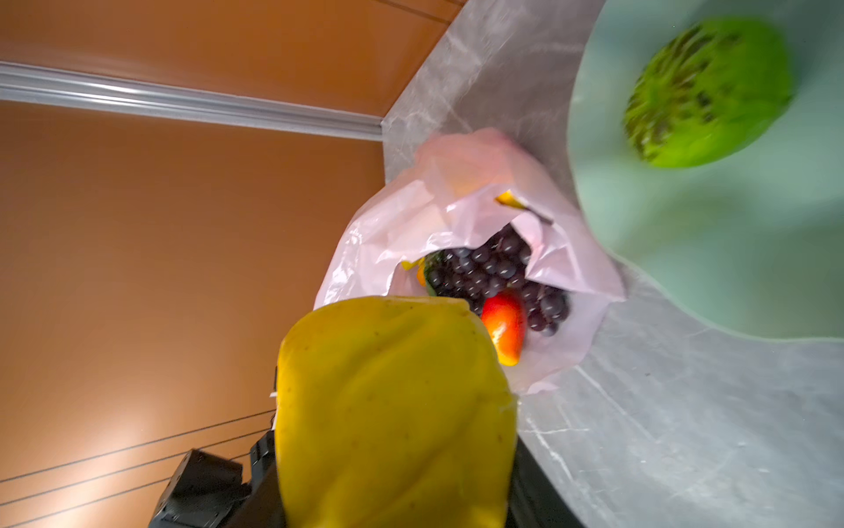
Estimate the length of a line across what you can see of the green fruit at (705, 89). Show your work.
Physical span ≈ 6.5 cm
Edge pixels: (670, 42), (747, 145)
Span in the image = √((747 − 670)² + (145 − 42)²) = 129 px
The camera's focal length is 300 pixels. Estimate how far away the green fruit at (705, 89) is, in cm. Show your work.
Distance from the camera = focal length × physical span ÷ span in the image = 300 × 6.5 ÷ 129 = 15.1 cm
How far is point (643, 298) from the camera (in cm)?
23.4
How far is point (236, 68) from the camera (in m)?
0.552
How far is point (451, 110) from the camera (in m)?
0.463
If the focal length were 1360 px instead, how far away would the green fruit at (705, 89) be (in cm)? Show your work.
Distance from the camera = focal length × physical span ÷ span in the image = 1360 × 6.5 ÷ 129 = 68.5 cm
